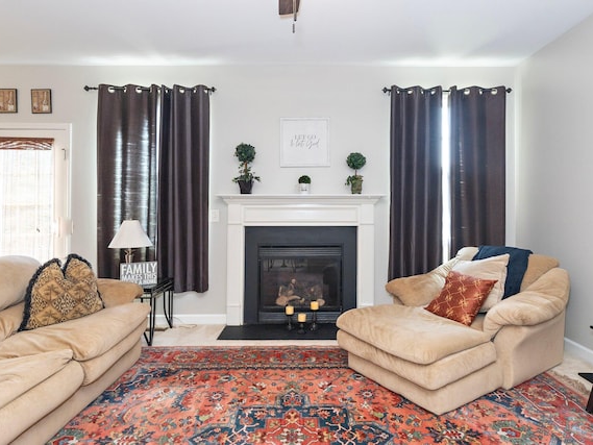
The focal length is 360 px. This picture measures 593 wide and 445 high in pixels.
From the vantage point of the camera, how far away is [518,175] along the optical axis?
12.0 feet

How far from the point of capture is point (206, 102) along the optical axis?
11.7ft

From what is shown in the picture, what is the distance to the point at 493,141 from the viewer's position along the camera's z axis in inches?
139

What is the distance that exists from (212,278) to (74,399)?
1.84 metres

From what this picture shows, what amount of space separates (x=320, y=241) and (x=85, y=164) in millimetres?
2528

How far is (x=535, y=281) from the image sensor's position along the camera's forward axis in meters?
2.60

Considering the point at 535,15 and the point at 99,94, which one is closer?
the point at 535,15

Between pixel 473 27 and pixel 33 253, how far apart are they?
15.1ft

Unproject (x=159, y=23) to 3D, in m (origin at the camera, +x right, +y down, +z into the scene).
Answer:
(-1.11, -1.61, 2.88)

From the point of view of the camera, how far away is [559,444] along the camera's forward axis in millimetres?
1723

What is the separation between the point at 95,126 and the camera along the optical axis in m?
3.65

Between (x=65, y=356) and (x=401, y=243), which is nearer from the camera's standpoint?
(x=65, y=356)

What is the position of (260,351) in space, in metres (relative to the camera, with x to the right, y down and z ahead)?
(-0.30, 1.05, 2.89)

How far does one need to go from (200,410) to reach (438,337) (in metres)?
1.41

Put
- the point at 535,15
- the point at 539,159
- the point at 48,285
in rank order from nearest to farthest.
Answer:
1. the point at 48,285
2. the point at 535,15
3. the point at 539,159

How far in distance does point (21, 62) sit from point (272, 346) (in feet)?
12.3

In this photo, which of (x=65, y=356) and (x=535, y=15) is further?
(x=535, y=15)

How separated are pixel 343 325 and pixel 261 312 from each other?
4.65 ft

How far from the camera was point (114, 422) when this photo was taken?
1906 mm

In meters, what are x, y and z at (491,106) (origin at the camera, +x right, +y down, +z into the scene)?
(1.95, -1.15, 3.55)

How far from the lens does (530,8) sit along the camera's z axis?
2656 millimetres

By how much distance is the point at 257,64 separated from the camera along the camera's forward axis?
12.0 ft

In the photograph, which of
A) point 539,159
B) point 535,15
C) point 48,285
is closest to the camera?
point 48,285
